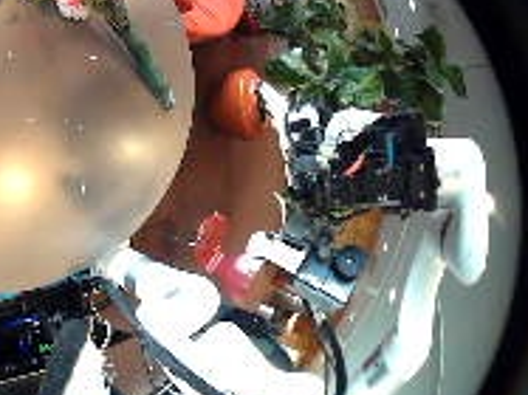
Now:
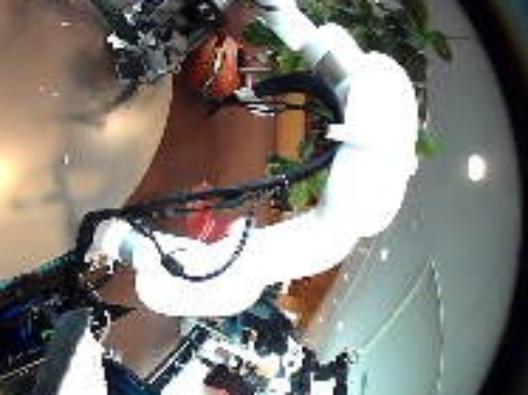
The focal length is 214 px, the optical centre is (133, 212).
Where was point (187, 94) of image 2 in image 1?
[207, 126]
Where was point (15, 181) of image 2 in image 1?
[34, 200]
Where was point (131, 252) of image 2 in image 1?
[135, 281]
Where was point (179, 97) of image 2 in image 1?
[198, 129]
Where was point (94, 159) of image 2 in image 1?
[113, 181]
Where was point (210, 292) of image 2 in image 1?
moved
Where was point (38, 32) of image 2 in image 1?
[68, 59]
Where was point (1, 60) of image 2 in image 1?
[31, 84]
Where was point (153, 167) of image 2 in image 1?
[167, 194]
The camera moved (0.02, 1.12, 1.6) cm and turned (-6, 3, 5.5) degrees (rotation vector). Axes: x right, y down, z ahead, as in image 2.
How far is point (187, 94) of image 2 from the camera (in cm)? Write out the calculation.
In image 1: (207, 126)
Lens distortion: too large to triangulate
Depth by eye: about 179.6 cm
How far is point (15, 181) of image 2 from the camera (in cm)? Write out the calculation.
In image 1: (34, 200)
Lens distortion: too large to triangulate
Depth by eye: about 31.9 cm
